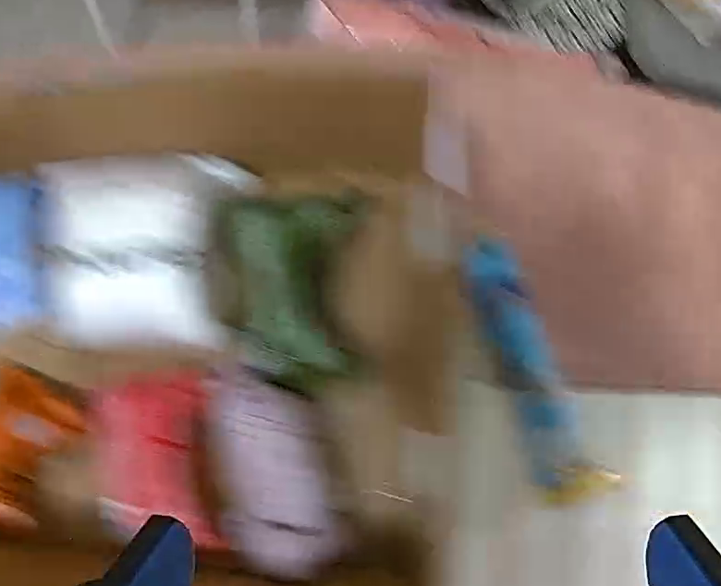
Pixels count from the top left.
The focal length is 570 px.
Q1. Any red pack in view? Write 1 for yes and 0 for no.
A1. 1

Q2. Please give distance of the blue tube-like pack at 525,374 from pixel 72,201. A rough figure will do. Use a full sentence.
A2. The 3D distance between the blue tube-like pack at 525,374 and pixel 72,201 comes to 29 cm.

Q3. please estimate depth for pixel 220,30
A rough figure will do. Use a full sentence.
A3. The camera is separated from pixel 220,30 by 126 cm.

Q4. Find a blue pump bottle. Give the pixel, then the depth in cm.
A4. I can't see the blue pump bottle here.

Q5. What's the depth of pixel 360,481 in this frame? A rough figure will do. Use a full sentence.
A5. From the lens, pixel 360,481 is about 32 cm away.

